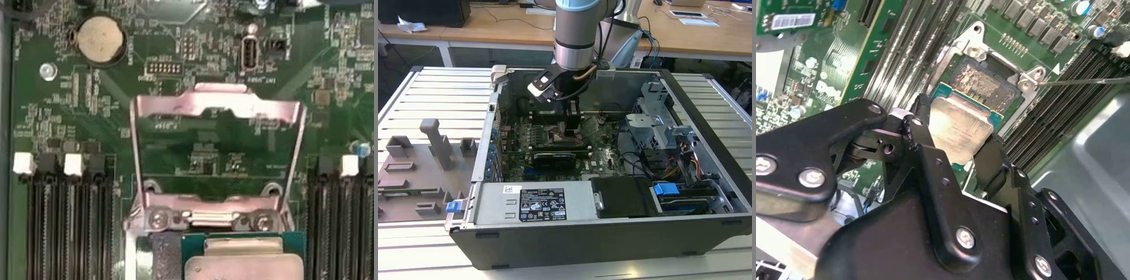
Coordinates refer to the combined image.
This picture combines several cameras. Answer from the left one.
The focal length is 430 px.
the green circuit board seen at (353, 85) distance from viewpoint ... 7.5 inches
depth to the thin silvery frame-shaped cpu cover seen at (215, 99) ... 7.6 inches
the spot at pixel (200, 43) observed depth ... 7.6 inches
